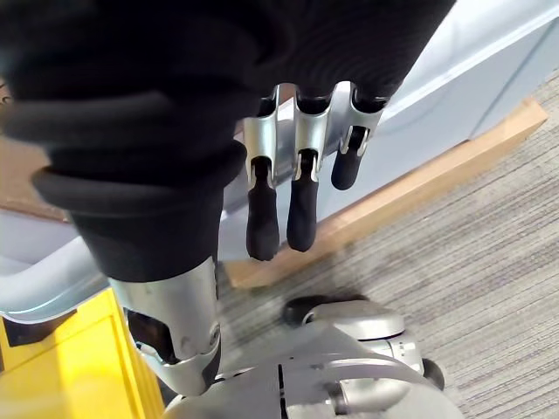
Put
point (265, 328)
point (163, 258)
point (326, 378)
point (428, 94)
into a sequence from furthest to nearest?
1. point (265, 328)
2. point (428, 94)
3. point (326, 378)
4. point (163, 258)

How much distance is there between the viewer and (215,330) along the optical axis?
0.271 feet

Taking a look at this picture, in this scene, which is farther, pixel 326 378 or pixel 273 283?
pixel 273 283

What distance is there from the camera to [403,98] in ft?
0.60

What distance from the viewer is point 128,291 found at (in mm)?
64

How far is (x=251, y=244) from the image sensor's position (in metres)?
0.13

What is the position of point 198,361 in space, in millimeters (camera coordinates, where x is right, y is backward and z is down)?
(-23, -82, 45)

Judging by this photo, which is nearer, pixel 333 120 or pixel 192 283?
pixel 192 283

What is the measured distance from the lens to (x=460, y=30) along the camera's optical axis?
13.6 centimetres

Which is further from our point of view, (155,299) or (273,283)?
(273,283)

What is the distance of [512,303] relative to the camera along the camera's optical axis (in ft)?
1.56

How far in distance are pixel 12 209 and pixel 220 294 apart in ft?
1.60

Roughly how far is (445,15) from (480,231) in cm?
58.7

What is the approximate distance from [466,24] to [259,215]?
5.66 inches

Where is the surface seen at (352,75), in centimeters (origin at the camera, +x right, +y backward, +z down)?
(2.1, -7.1, -3.8)

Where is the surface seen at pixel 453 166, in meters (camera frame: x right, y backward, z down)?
(0.274, -0.401, -0.080)

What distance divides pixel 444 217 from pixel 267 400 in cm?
54.5

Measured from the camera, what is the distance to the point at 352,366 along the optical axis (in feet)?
0.46

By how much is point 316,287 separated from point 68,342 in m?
0.47

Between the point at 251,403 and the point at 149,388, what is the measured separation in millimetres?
501

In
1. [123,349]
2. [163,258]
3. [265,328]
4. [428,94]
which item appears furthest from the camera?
[265,328]

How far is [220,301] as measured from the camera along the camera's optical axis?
62.8 cm

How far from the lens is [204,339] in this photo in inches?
3.13
